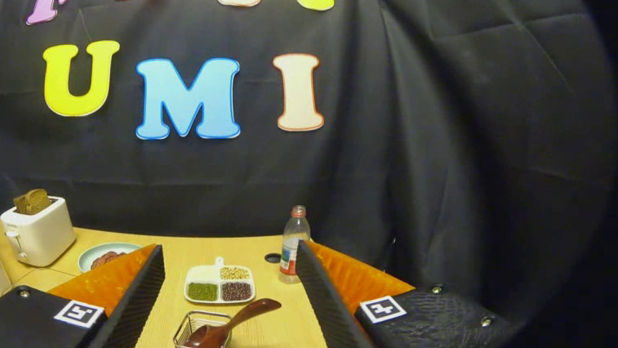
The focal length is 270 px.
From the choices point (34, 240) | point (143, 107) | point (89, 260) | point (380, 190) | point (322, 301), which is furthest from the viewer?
point (380, 190)

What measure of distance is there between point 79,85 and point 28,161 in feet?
1.33

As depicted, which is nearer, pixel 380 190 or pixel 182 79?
pixel 182 79

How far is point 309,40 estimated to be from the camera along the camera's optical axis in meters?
0.87

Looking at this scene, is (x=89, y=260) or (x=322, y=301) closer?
(x=322, y=301)

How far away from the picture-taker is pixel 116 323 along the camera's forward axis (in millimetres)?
58

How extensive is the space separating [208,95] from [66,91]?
21.04 inches

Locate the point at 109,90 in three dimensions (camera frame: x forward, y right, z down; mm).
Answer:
(650, -650, -307)

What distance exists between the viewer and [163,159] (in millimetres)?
773

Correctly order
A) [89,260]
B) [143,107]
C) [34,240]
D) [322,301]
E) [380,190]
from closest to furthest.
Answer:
[322,301]
[34,240]
[89,260]
[143,107]
[380,190]

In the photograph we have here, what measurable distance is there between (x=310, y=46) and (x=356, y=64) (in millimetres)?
193

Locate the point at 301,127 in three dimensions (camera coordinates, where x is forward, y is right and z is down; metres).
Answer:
(0.914, -0.023, -0.181)

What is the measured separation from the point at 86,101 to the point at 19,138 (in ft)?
1.18

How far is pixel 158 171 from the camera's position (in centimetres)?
77.4

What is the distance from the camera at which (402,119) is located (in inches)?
34.23

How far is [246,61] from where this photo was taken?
2.663 ft

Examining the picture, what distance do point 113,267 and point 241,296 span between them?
47.1 cm

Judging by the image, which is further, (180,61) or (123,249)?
(180,61)

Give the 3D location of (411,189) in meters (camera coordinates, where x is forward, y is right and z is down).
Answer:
(0.820, 0.340, 0.065)

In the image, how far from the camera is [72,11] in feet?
1.61

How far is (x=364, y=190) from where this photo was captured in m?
0.95

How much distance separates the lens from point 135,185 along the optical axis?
75.2 cm

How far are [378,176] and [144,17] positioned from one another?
1.07 metres
